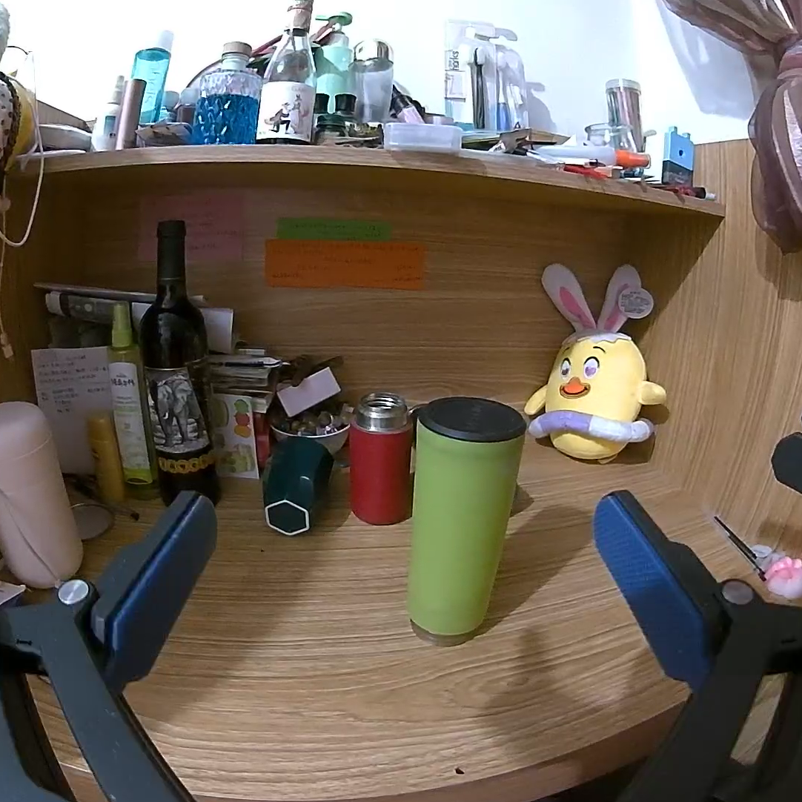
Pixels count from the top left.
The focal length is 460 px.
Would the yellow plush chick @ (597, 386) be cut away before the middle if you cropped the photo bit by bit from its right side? Yes.
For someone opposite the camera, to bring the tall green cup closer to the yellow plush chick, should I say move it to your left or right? Left.
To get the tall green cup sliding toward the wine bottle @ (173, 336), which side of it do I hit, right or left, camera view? Right.
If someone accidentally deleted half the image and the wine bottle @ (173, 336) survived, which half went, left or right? Right.
